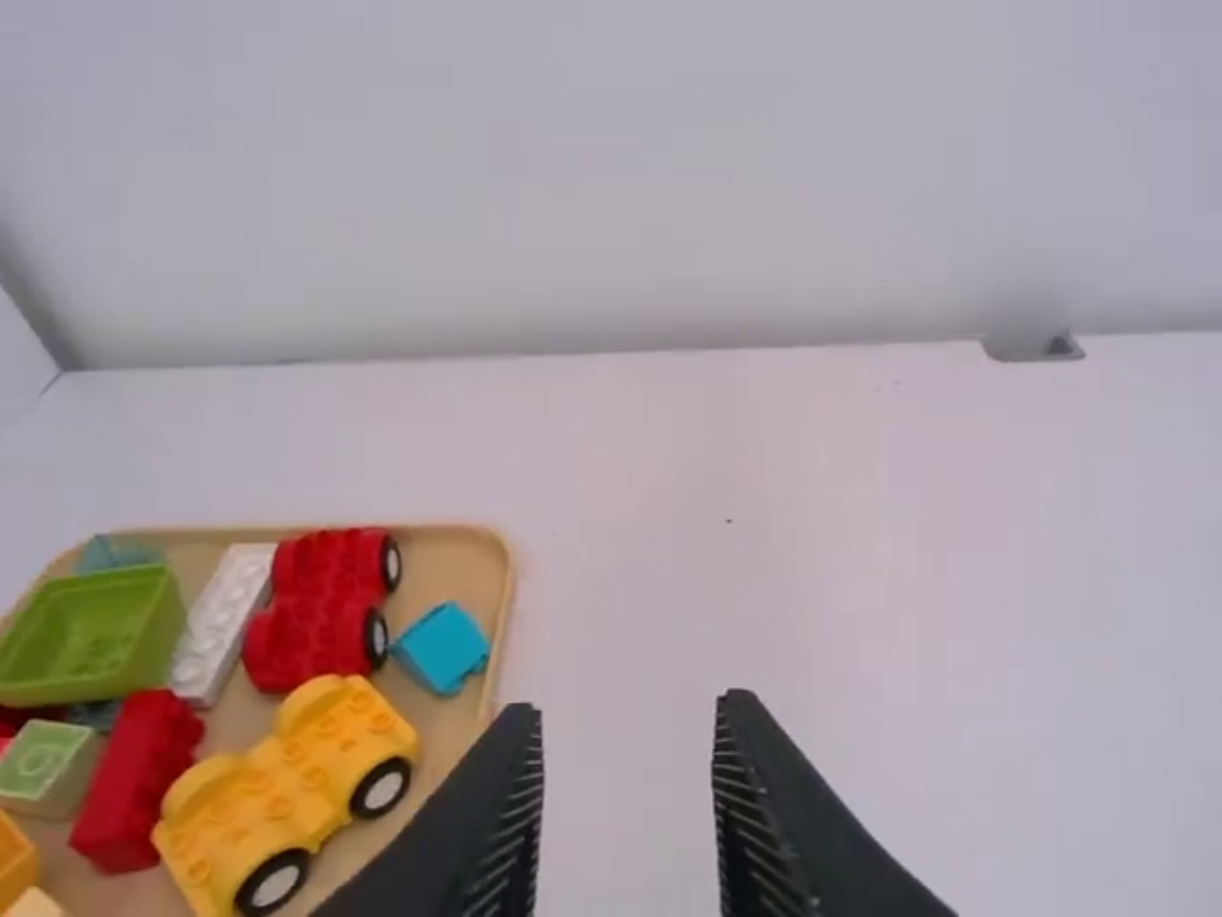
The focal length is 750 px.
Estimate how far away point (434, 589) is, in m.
0.398
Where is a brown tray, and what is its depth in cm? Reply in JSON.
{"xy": [459, 564], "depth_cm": 41.0}
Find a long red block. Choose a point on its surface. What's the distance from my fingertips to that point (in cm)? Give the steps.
Where the fingertips would meet: at (631, 736), depth ≈ 9.5 cm
Long red block: at (138, 784), depth ≈ 29.3 cm
Ahead = object depth - fingertip depth = 29.3 - 9.5 = 19.8 cm
Right of the fingertips ≈ -19.5 cm
Down from the fingertips ≈ 9.2 cm
Total distance = √(ahead² + right² + down²) = √(19.8² + (-19.5)² + 9.2²) = 29.3 cm
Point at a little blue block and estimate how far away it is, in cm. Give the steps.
Position in the image: (443, 648)
Edges: (414, 680), (475, 619)
Size in pixels = √((475 - 414)² + (680 - 619)²) = 86 px
Real size ≈ 3.8 cm
Distance = focal length × real size / size in pixels = 750 × 3.8 / 86 = 33.1 cm
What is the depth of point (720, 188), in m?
0.508
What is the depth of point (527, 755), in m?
0.079
